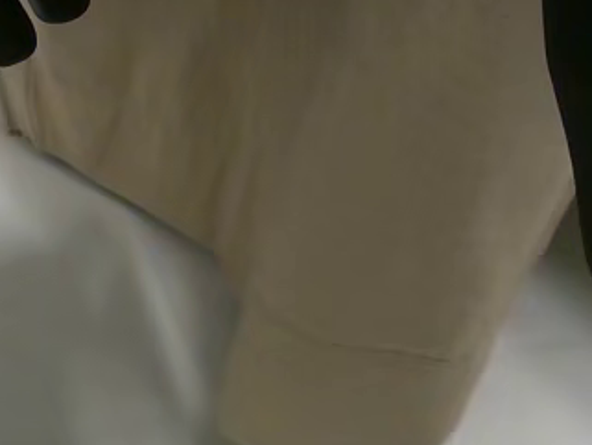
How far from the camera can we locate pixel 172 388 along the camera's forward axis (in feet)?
0.791

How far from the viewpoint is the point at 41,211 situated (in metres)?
0.308

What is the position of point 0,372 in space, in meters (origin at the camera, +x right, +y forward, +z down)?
(-0.097, 0.235, 0.049)

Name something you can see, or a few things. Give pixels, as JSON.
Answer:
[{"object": "leg hem", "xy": [347, 394]}]

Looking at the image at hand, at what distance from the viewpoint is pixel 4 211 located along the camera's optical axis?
0.304m

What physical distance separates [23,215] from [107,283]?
0.188ft

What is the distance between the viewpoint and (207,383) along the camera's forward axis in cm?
24.5

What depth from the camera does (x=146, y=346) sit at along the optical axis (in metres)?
0.254

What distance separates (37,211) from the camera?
1.009 ft

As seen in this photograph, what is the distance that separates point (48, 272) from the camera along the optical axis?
0.277m

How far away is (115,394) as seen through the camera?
0.235 metres

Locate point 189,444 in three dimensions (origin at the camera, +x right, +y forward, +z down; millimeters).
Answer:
(-34, 225, 69)
